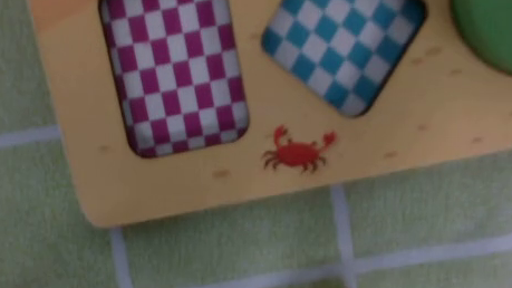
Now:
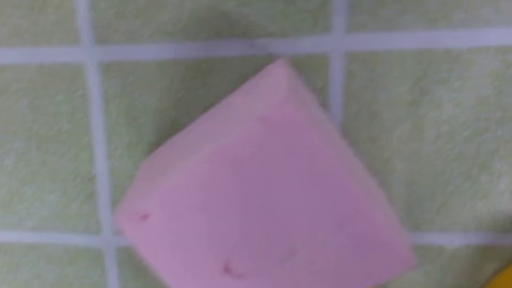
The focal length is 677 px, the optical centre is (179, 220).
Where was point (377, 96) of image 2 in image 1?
out of view
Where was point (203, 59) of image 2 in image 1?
out of view
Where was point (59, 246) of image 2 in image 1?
out of view
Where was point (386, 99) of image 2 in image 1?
out of view
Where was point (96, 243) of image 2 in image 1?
out of view
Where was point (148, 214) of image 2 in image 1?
out of view
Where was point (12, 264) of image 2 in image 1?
out of view
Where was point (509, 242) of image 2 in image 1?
out of view
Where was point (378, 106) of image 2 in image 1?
out of view
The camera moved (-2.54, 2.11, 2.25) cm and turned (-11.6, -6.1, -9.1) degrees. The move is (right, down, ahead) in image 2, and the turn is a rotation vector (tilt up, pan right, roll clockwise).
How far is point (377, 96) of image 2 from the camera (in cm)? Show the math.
Match in image 1: out of view, so can't triangulate
Depth ≈ 13.2 cm
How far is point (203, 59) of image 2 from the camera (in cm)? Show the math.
Match in image 1: out of view, so can't triangulate
Depth ≈ 13.5 cm
